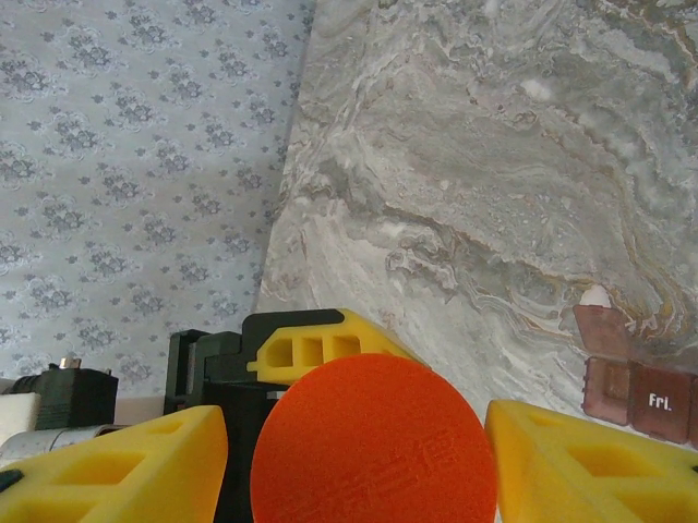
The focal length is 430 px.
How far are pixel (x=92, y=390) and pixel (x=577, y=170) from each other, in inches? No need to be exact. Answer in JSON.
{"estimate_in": 13}
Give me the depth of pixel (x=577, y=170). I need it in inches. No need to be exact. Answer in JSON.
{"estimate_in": 13}
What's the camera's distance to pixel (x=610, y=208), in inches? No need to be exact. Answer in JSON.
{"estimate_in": 12}
